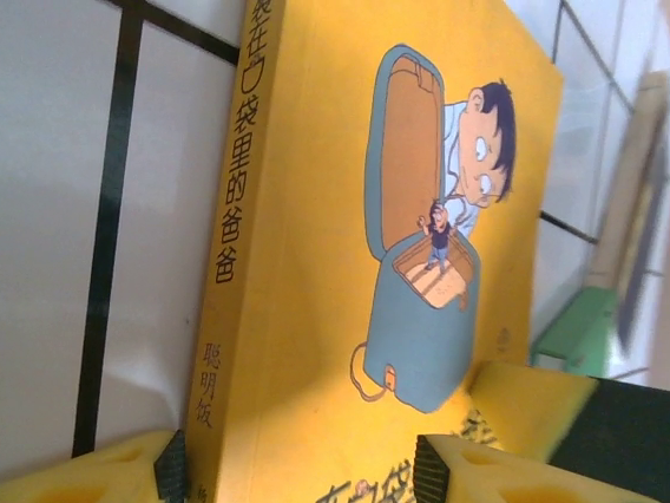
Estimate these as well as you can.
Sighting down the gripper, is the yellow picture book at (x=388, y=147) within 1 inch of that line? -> No.
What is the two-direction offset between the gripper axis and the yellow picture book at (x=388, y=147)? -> Right by 0.8 inches, up by 2.1 inches.
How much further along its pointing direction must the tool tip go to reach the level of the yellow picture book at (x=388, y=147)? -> 1.9 inches.
